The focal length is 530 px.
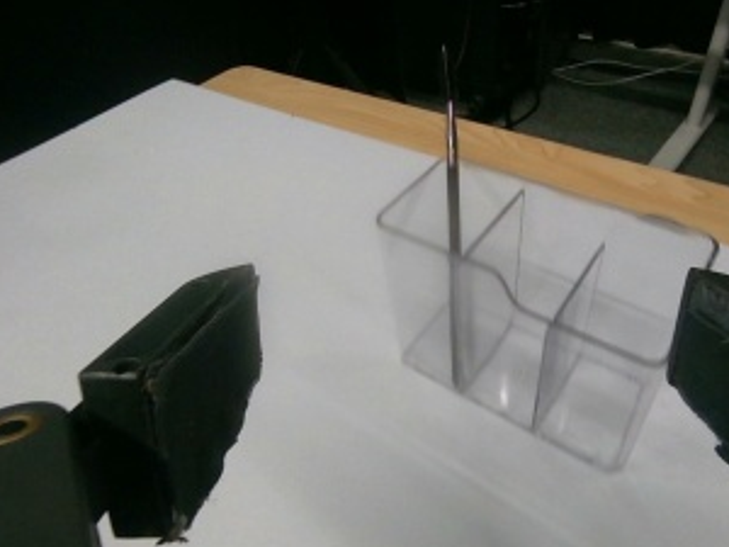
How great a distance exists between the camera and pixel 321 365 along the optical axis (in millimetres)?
307

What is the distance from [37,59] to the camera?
0.964m

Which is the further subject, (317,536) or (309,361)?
(309,361)

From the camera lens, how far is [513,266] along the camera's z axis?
257mm

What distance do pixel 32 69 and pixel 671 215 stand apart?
104.2cm

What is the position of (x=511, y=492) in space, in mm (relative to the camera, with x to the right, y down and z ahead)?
(68, 101, 238)

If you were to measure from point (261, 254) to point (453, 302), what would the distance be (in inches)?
7.68

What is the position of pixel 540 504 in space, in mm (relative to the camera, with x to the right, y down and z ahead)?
(80, 104, 232)

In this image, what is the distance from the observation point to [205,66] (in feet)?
4.176

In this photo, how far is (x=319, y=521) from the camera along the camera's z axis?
24.3 centimetres

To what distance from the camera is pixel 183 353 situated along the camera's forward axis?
0.224 ft

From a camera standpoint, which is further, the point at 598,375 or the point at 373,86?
the point at 373,86

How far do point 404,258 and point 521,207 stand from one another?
61 mm

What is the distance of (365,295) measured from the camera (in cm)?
34.2

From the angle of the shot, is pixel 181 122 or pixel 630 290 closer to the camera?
pixel 630 290

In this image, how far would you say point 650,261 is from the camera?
215 mm

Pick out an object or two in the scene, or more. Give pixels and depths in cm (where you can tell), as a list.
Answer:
- thin pen [453,224]: 24.5 cm
- clear divided organizer [543,329]

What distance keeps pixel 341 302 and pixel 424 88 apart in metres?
1.597
